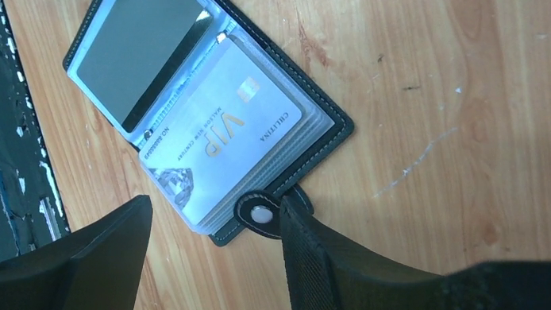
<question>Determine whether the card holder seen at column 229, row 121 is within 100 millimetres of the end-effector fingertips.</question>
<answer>Yes.</answer>
